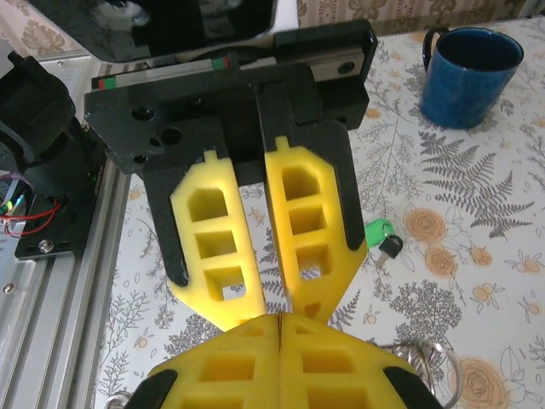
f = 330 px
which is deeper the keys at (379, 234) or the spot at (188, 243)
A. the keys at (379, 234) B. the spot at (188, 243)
A. the keys at (379, 234)

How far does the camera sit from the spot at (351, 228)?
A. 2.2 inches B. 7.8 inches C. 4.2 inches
C. 4.2 inches

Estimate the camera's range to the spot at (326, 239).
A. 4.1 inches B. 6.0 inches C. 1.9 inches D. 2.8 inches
A. 4.1 inches

